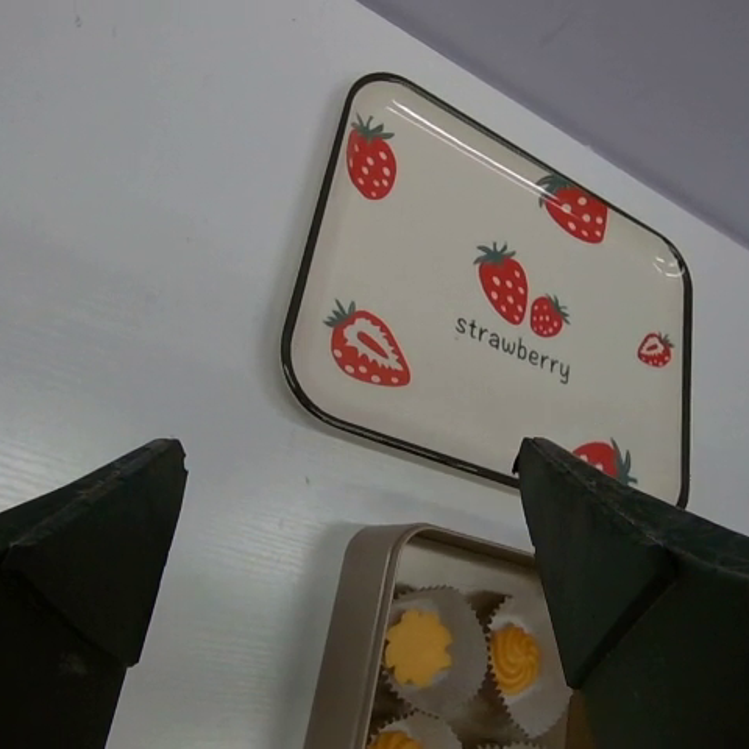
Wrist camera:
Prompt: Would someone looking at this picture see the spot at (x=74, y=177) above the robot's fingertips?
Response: yes

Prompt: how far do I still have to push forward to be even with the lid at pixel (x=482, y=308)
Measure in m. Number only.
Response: 0.238

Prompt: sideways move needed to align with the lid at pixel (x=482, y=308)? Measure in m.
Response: right by 0.085

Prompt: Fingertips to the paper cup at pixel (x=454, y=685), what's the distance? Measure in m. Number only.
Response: 0.256

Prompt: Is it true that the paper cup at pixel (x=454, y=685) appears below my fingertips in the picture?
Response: yes

